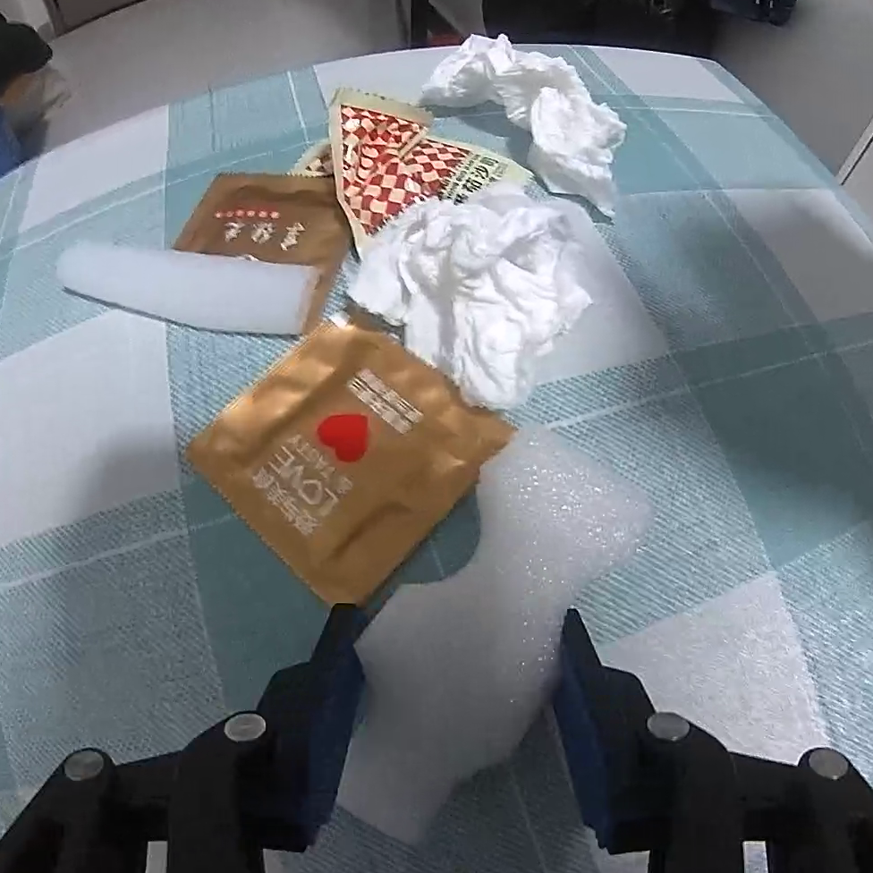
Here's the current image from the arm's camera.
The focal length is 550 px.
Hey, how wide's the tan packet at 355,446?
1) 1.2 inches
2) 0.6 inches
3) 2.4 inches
3)
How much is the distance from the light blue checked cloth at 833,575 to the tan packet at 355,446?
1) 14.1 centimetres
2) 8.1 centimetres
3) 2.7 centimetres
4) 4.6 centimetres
1)
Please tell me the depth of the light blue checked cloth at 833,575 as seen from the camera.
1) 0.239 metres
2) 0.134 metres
2)
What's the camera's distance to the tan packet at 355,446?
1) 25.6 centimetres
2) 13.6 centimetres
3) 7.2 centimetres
2)
